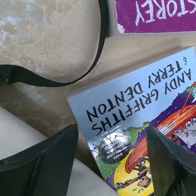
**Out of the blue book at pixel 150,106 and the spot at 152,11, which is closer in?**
The spot at 152,11

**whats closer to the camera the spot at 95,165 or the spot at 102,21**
The spot at 102,21

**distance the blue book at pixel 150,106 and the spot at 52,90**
91 mm

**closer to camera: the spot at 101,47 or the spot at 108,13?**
The spot at 108,13

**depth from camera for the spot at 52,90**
163 mm

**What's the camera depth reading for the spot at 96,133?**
156 mm

